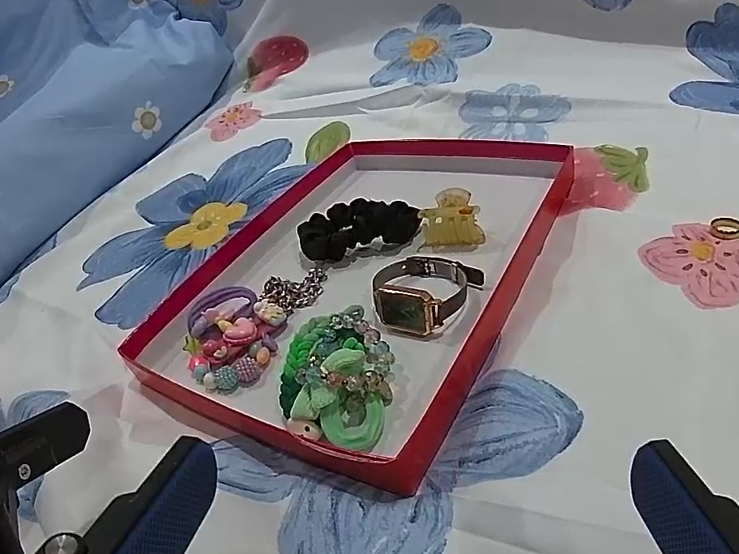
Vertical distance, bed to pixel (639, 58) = 7.0 cm.
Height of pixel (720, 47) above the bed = 8.5 cm.
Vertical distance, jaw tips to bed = 5.9 cm.
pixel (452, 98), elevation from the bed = 4.3 cm.
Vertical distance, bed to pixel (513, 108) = 3.4 cm.
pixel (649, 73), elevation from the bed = 5.8 cm.
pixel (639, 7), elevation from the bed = 12.6 cm.
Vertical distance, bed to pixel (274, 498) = 0.0 cm.
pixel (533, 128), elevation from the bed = 1.9 cm.
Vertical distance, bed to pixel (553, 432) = 0.0 cm.
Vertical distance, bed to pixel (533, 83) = 5.1 cm.
